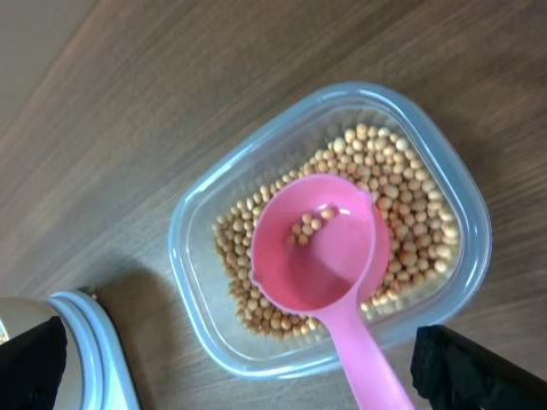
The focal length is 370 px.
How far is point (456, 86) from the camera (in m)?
0.208
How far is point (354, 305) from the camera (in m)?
0.163
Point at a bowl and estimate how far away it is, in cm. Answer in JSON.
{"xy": [255, 356], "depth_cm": 20.3}
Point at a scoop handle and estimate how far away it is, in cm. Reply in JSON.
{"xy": [380, 394], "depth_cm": 14.6}
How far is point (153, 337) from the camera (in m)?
0.341
